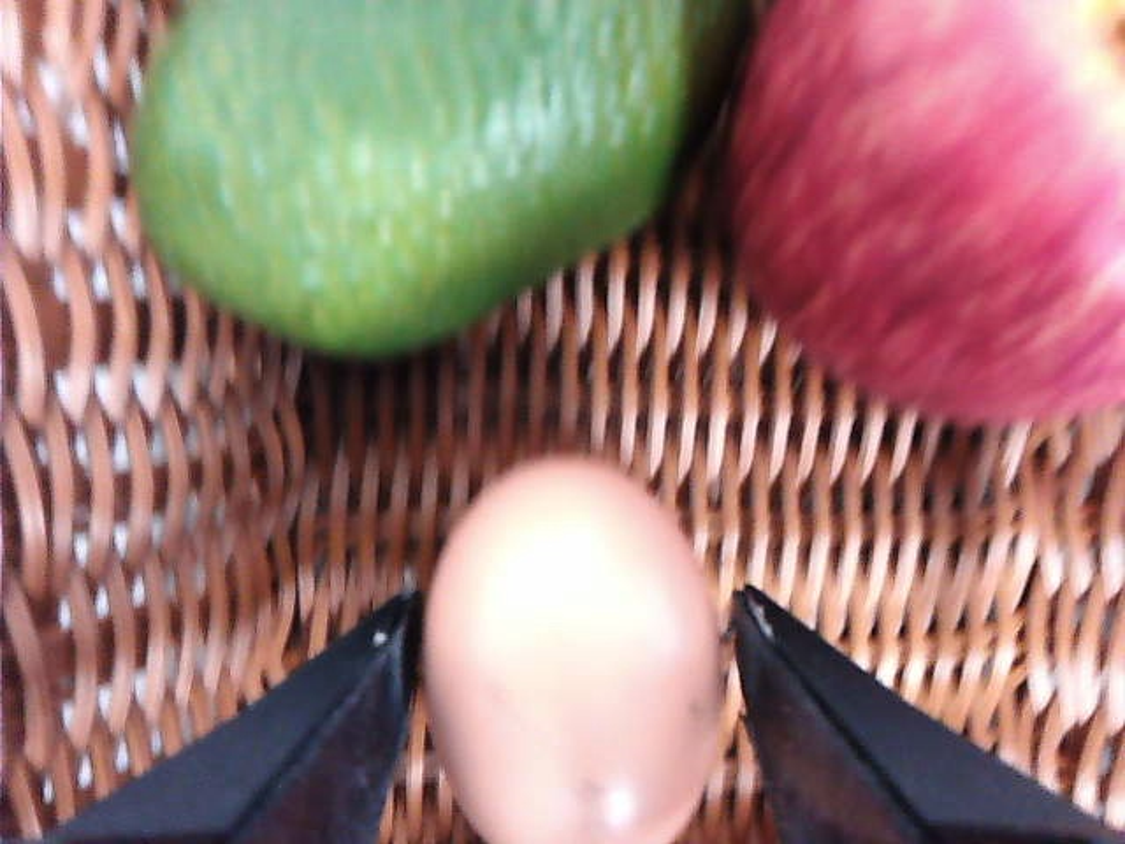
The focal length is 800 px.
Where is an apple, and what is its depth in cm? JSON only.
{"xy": [927, 150], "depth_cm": 7.4}
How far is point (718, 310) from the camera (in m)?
0.139
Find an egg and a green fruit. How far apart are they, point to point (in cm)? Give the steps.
Egg: pixel (572, 633), depth: about 9.9 cm
Green fruit: pixel (361, 171), depth: about 8.6 cm
Offset across the image: about 5.8 cm
Depth offset = 9.9 - 8.6 = 1.3 cm
Total distance = sqrt(offset across the image^2 + depth offset^2) = sqrt(5.8^2 + 1.3^2) = 5.9 cm
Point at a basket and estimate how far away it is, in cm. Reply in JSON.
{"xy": [220, 491], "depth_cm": 12.5}
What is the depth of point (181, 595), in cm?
11.9
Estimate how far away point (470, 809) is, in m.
0.102
